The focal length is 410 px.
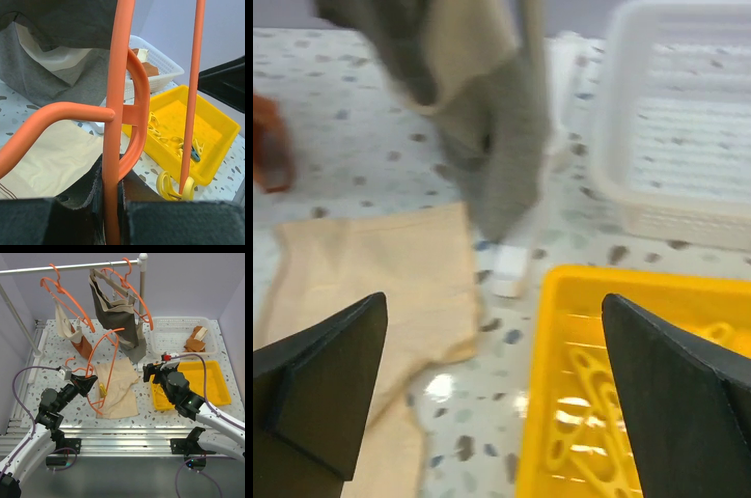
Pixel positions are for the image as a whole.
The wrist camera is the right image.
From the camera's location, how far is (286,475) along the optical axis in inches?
3.12

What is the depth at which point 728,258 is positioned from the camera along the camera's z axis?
0.376 m

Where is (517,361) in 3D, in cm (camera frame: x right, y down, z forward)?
(1.3, 9.7, 35.1)

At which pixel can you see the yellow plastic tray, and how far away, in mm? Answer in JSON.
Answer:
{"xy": [604, 280], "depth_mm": 316}

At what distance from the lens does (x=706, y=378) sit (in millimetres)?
77

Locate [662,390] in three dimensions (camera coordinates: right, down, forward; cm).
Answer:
(3.8, 3.4, 9.7)

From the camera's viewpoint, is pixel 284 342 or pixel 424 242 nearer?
pixel 284 342

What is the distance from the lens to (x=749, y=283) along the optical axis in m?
0.301

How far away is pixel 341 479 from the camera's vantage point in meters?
0.106

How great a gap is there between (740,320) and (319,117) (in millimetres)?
538

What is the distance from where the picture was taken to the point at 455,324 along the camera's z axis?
36.0 cm

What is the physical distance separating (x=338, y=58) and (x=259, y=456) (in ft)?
2.144

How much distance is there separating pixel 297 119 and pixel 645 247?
47.5 centimetres

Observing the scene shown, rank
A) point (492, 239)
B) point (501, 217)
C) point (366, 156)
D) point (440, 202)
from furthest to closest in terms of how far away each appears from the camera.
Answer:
point (366, 156), point (440, 202), point (492, 239), point (501, 217)

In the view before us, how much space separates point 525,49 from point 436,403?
304mm

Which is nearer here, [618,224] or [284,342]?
[284,342]

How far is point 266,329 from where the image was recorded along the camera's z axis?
39.1cm

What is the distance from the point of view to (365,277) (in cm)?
40.8
